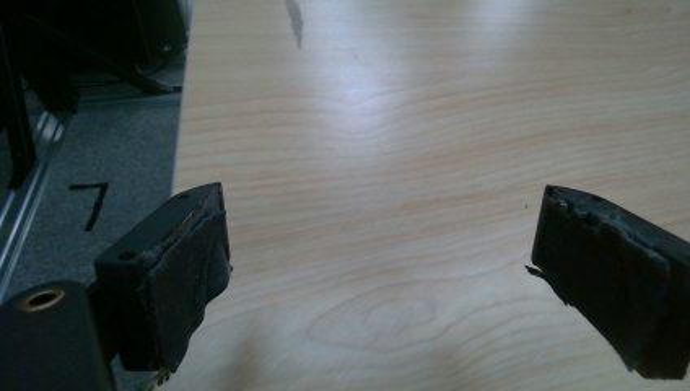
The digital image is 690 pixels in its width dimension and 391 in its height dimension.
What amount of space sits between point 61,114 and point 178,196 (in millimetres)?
1470

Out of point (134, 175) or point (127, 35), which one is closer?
point (134, 175)

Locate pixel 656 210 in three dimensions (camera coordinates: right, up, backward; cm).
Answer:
(14.2, -0.7, -16.0)

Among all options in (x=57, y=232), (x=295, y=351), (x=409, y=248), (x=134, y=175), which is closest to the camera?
(x=295, y=351)

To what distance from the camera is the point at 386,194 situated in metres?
0.155

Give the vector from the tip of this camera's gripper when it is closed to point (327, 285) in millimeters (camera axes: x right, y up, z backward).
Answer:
(-16, -25, -13)

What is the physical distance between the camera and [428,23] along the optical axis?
10.55 inches

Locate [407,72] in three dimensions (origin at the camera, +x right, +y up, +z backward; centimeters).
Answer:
(3.9, 7.7, -22.1)

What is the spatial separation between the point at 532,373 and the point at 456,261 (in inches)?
1.70

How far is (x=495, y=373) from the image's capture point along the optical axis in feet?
0.362

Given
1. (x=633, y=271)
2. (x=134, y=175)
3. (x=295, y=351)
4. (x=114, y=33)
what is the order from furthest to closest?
(x=114, y=33), (x=134, y=175), (x=295, y=351), (x=633, y=271)

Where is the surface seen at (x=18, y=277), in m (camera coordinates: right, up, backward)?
(-0.766, -0.192, -0.823)

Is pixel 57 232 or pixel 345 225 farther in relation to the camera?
pixel 57 232

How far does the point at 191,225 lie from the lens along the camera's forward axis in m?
0.077

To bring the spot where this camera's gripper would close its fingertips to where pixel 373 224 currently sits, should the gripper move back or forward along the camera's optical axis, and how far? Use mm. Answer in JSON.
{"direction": "forward", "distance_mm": 31}

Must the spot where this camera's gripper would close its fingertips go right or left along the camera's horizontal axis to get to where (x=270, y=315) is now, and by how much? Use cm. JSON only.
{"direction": "left", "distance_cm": 3.4}

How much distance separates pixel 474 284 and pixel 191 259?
99 mm

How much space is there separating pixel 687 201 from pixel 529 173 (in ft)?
0.240

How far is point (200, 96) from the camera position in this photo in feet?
0.627

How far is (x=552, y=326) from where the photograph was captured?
12.1 centimetres

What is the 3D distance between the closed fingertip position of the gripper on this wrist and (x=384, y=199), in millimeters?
41

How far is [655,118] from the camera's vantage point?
0.682ft

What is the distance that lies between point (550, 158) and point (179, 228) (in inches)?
6.92

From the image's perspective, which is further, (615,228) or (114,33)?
(114,33)

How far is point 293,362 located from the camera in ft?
0.357

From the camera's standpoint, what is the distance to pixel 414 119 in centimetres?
19.1

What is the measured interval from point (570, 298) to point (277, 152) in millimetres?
128
